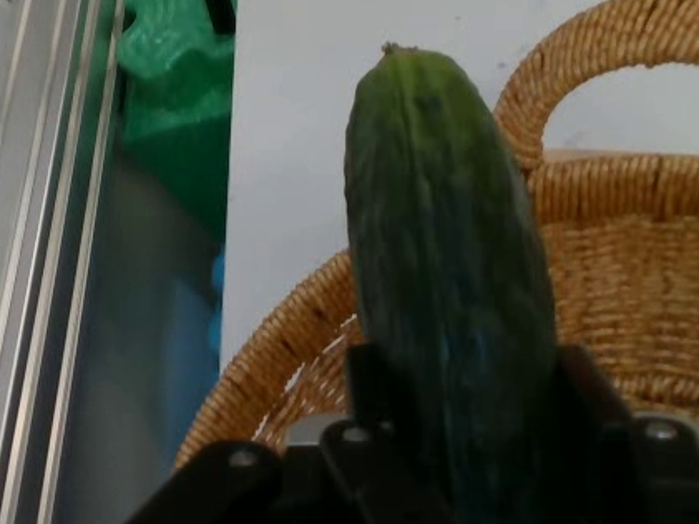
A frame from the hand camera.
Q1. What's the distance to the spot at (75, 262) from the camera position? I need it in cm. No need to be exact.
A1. About 60cm

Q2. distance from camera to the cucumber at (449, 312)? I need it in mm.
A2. About 158mm

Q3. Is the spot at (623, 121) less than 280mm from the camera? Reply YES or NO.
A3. NO

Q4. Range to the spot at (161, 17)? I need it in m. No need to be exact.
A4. About 0.66m

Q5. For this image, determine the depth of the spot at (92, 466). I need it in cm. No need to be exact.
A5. About 61cm

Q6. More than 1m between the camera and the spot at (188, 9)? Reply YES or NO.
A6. NO

